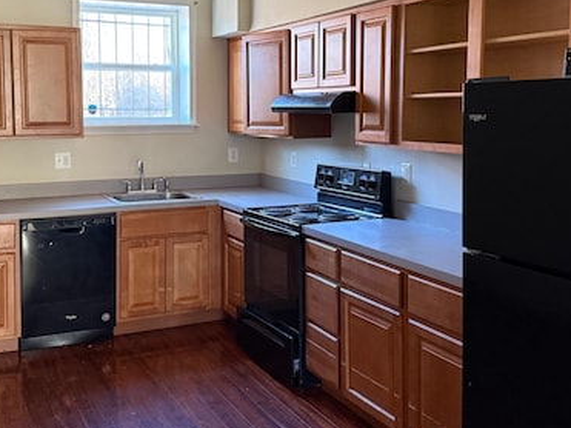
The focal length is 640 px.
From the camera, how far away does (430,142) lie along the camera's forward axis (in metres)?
3.23

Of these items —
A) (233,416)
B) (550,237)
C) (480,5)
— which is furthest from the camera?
(233,416)

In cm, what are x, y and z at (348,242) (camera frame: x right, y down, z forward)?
(30, 13, 313)

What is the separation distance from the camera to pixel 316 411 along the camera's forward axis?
3381mm

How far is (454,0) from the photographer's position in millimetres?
3139

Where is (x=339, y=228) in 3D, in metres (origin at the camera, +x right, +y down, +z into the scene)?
(0.28, 0.07, 3.39)

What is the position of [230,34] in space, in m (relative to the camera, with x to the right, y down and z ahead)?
(-0.43, -1.38, 4.81)

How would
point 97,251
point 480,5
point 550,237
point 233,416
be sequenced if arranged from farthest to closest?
point 97,251
point 233,416
point 480,5
point 550,237

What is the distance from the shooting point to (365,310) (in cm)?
307

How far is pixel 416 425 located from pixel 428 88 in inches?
64.0

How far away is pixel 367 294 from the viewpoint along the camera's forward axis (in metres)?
3.04

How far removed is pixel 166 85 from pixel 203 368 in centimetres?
227

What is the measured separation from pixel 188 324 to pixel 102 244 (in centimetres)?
91

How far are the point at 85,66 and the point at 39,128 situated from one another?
69 centimetres

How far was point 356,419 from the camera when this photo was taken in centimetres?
330

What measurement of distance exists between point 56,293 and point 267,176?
1.92m

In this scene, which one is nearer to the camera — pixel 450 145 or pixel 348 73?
pixel 450 145

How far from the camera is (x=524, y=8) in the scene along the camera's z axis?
2.89 m

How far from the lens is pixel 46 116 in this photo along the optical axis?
419 centimetres

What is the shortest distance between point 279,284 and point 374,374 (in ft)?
2.90

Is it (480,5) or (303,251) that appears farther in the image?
(303,251)

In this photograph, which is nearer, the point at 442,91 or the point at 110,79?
the point at 442,91

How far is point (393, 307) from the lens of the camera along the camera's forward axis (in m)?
2.88
